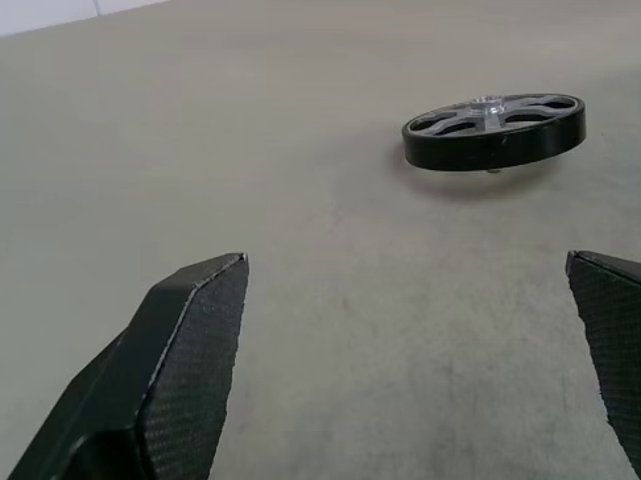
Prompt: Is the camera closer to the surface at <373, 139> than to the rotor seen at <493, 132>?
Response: no

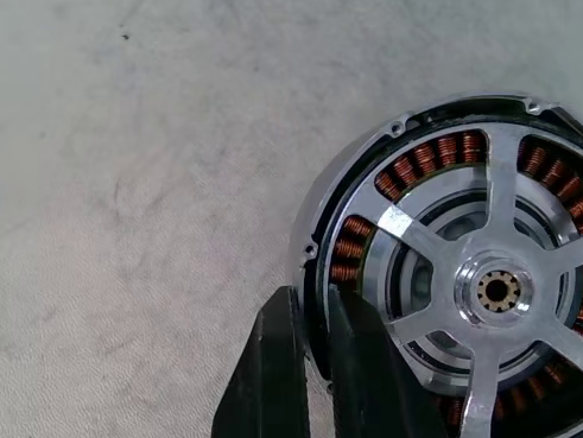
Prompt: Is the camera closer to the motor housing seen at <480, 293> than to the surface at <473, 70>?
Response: yes

